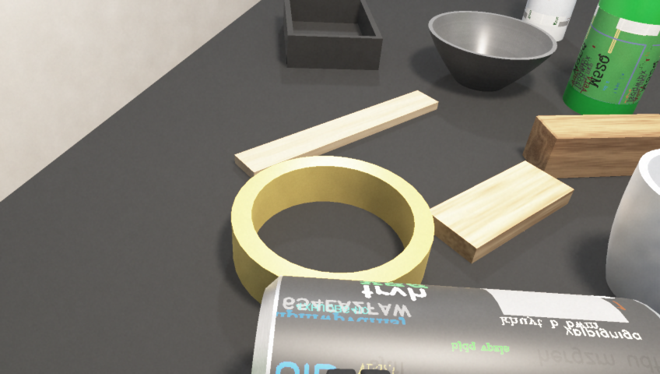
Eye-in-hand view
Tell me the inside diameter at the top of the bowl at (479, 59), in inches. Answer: 3.6 inches
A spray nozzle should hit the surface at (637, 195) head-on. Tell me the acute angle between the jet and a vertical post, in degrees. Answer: 89 degrees
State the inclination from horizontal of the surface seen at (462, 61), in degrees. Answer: 57 degrees
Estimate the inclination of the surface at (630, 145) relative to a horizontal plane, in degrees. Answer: 90 degrees
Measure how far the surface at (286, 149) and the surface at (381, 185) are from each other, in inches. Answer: 2.9 inches
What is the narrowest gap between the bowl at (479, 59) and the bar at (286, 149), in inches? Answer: 1.3 inches
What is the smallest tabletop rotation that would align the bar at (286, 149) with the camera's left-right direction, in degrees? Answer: 39 degrees
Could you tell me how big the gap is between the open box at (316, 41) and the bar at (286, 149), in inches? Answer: 2.0 inches
